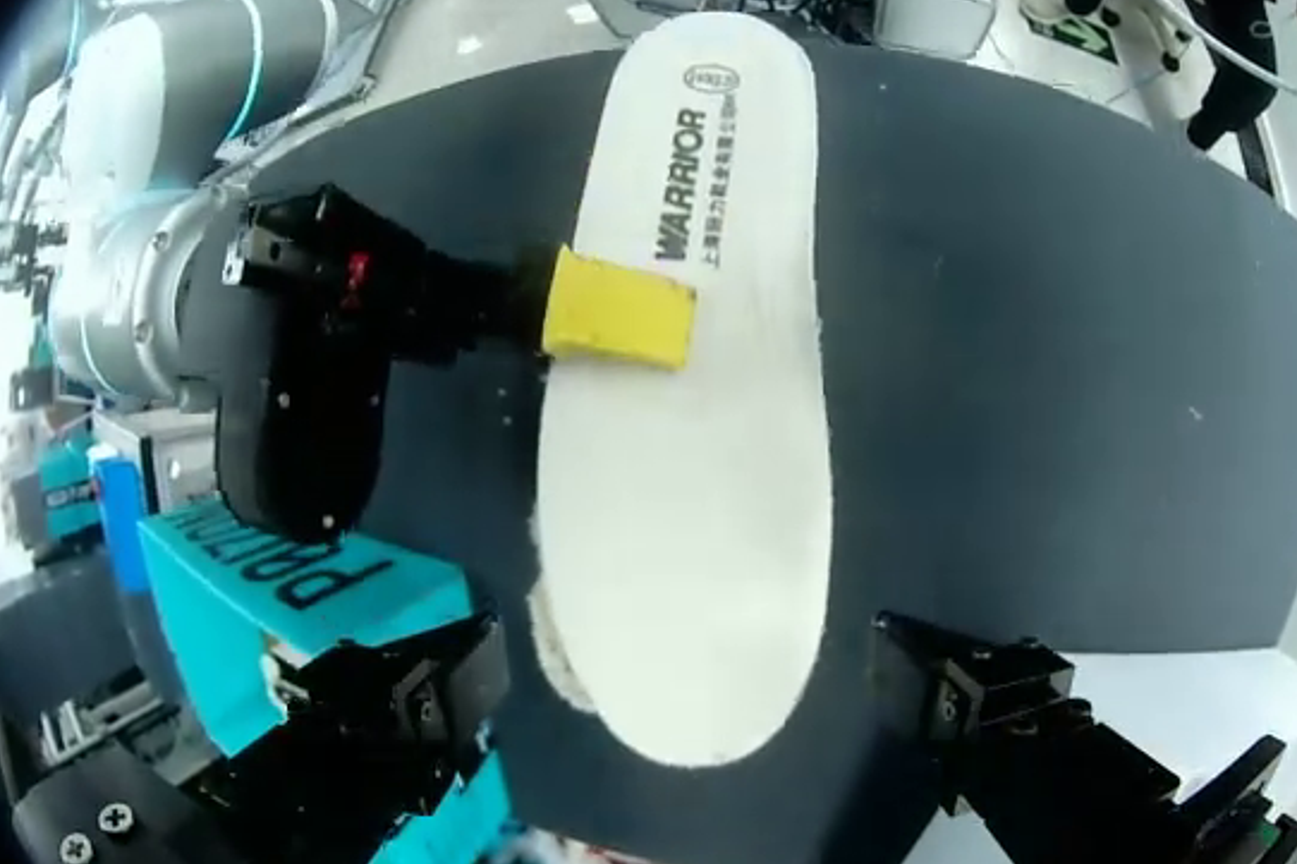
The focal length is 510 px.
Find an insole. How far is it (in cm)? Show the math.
Pixel: (685, 386)
Edges: (546, 391), (824, 391)
Size in pixels = 824 - 546 = 278 px
True size ≈ 7.5 cm
Depth = focal length · true size / size in pixels = 510 · 7.5 / 278 = 13.8 cm
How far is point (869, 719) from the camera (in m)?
0.299
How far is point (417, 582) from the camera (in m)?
0.319
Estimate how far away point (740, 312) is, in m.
0.132
